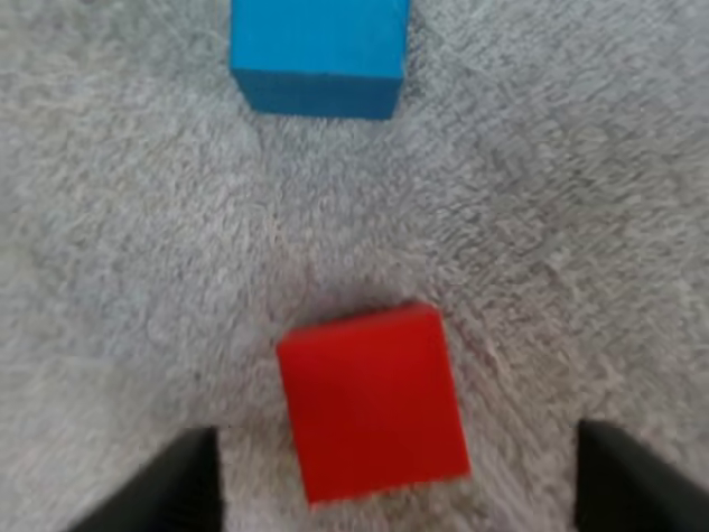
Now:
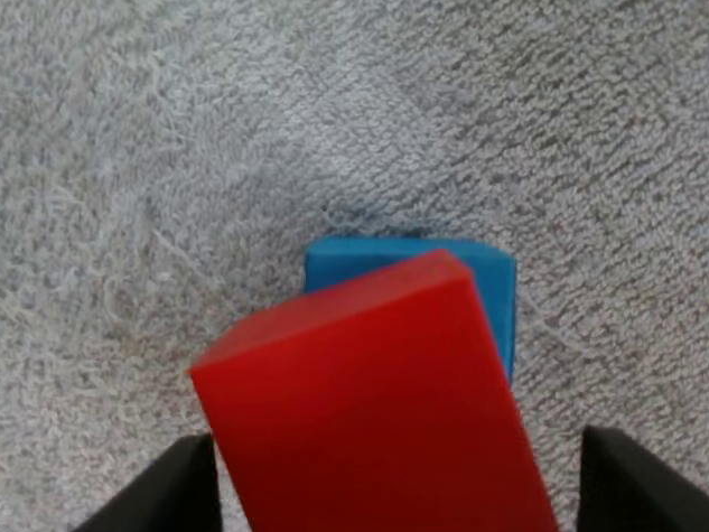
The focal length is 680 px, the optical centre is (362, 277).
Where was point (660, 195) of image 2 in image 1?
out of view
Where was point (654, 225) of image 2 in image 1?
out of view
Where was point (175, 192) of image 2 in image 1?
out of view
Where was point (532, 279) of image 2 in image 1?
[439, 15]
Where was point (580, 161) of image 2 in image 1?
out of view
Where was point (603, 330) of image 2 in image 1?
[499, 61]
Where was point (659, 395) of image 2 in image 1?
[549, 119]
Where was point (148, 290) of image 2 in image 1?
[106, 16]
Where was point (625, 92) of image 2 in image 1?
out of view
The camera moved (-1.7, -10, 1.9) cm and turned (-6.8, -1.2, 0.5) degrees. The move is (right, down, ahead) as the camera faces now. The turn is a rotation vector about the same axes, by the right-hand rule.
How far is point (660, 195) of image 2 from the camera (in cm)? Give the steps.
Same point in image 1: out of view, so can't triangulate
Estimated depth ≈ 16.8 cm
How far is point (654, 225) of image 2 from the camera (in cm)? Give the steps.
Same point in image 1: out of view, so can't triangulate
Estimated depth ≈ 16.9 cm
